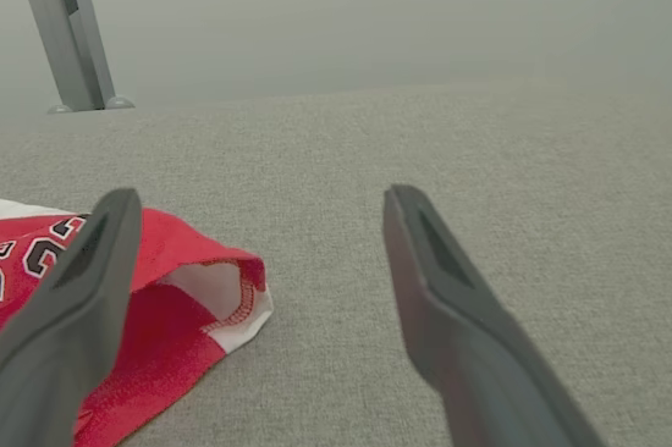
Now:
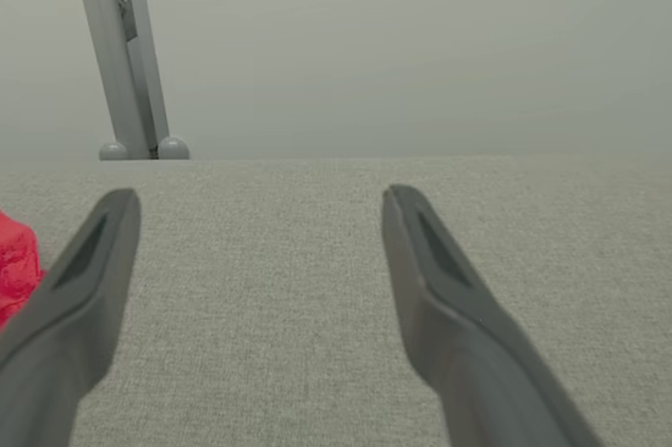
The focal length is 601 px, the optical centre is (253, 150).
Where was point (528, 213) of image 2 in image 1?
[445, 128]
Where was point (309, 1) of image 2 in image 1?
out of view
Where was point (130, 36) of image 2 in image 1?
[71, 7]
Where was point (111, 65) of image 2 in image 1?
[53, 31]
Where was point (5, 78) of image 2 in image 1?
out of view
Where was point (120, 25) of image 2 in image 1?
out of view
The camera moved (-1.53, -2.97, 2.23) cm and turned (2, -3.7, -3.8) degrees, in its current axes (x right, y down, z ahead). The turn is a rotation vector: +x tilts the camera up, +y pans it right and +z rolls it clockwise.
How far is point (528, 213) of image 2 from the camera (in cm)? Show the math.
In image 1: (445, 128)
Lens distortion: small
Without the rotation = (445, 128) rotated by (-2, 3.7, 3.8) degrees = (489, 163)
Parallax in y = 163 - 213 = -50 px
Pixels from centre = 163 - 150 = 13 px
Depth = (focal length · move down - pixels from centre · move ahead) / parallax = (601 · (-2.97) - 13 · 2.23) / (-50) = (-1784.97 - 28.99) / (-50) = -1813.96 / (-50) = 36.3 cm
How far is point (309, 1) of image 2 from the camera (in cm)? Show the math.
In image 1: out of view, so can't triangulate
Depth by eye ≈ 66.0 cm
